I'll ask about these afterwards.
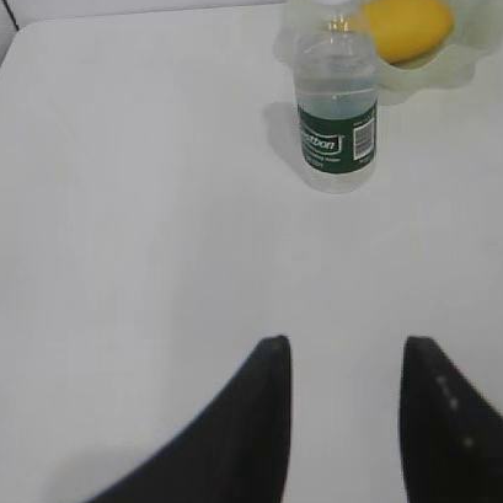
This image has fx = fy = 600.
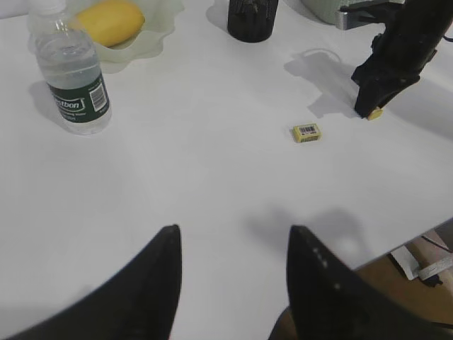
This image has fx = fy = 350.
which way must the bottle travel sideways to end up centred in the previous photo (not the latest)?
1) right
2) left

2) left

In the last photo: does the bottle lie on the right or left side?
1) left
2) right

1) left

